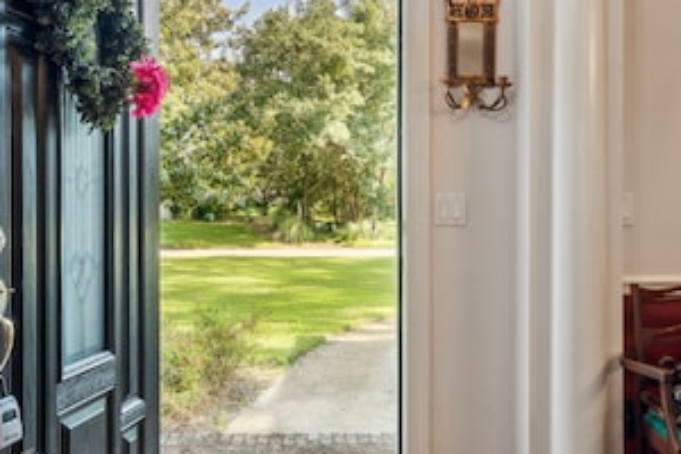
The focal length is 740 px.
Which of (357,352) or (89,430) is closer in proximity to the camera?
(89,430)

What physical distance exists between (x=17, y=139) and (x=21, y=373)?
611 millimetres

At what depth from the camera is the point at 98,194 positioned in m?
2.36

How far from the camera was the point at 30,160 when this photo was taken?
1963mm

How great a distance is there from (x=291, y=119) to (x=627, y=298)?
169 cm

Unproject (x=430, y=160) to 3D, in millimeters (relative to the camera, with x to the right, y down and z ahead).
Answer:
(331, -251, 2709)

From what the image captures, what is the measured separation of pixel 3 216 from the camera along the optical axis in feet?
6.06

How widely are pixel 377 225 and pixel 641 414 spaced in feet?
4.56

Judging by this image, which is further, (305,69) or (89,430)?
(305,69)

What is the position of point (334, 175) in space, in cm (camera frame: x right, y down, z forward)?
(-3, -25, 347)

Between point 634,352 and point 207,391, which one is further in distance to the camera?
point 207,391

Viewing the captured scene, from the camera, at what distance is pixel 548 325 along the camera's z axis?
2.61 metres

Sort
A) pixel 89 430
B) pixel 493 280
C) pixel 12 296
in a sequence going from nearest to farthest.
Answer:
pixel 12 296 < pixel 89 430 < pixel 493 280

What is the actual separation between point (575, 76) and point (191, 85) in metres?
1.78

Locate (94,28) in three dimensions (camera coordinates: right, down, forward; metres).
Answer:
(-0.72, -0.58, 2.13)

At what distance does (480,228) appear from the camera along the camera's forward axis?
9.01 ft

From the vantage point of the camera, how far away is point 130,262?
2.55 meters

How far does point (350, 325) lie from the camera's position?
3568mm

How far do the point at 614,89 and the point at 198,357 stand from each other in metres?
2.28

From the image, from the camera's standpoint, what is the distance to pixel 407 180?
2721 millimetres

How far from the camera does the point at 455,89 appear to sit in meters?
2.69

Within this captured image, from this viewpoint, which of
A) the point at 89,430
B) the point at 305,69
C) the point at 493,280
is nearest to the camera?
the point at 89,430

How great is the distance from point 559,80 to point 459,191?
0.54 meters
